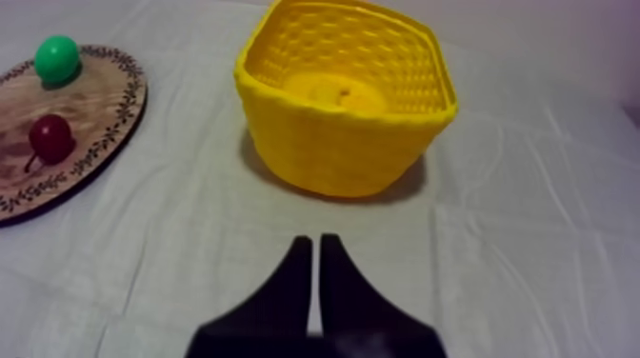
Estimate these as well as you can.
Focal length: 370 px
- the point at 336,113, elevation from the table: 11 cm
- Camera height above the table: 26 cm
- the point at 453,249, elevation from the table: 0 cm
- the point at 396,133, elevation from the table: 9 cm
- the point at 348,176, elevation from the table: 4 cm
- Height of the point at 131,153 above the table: 0 cm
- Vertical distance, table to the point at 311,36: 5 cm
